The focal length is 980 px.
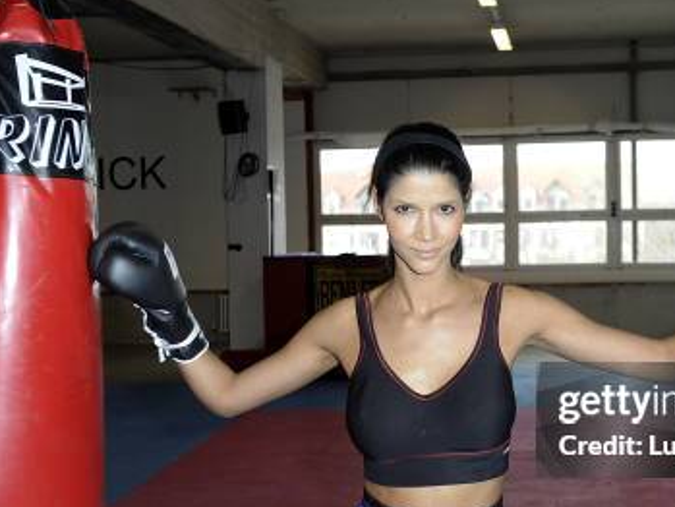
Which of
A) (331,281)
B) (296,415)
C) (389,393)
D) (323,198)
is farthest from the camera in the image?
(323,198)

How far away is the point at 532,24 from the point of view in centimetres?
1102

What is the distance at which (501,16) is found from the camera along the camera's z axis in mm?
10574

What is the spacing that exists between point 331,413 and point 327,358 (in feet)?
18.4

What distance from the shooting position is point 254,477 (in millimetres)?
5302

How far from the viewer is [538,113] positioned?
12342 mm

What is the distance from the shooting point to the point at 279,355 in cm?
187

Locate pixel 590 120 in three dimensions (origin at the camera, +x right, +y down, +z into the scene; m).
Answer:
(3.18, -1.67, 12.18)

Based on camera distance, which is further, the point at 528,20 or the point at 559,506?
the point at 528,20

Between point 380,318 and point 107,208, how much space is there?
36.3 ft

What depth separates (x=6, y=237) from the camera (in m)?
1.70

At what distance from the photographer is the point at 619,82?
1209 centimetres

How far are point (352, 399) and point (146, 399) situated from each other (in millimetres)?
6651

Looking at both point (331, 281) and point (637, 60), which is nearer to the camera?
point (331, 281)

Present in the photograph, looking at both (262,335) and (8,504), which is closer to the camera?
(8,504)

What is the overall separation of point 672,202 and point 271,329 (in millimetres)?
5763

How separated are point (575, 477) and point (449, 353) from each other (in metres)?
3.79

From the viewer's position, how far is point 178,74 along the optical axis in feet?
39.3

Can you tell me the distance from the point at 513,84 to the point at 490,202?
5.00ft

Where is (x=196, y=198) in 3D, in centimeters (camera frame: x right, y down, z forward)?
(-170, -66, 1214)

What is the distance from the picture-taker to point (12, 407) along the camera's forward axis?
1.70 metres

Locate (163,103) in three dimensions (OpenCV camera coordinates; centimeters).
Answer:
(-207, -179, 1210)

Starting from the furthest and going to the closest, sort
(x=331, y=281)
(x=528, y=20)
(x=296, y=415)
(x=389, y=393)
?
(x=528, y=20), (x=331, y=281), (x=296, y=415), (x=389, y=393)
